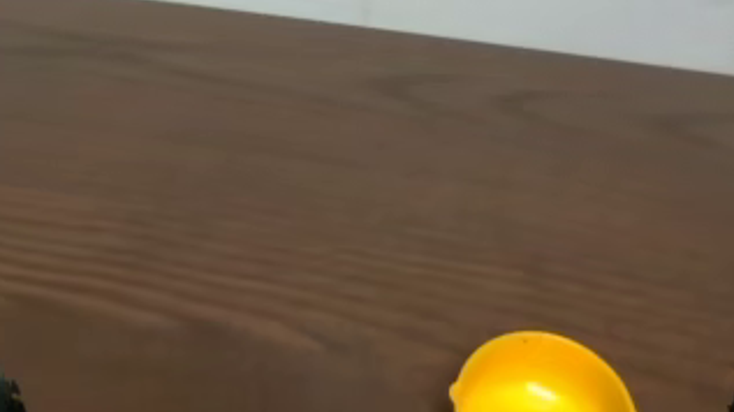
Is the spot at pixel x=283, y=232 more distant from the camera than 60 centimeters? No.
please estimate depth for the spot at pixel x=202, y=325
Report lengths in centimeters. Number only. 33.0
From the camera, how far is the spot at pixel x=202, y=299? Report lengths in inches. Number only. 13.5
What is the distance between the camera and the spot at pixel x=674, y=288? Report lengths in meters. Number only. 0.376
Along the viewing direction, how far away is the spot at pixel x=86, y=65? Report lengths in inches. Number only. 20.2
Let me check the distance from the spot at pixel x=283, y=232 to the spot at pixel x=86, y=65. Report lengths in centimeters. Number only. 22.4
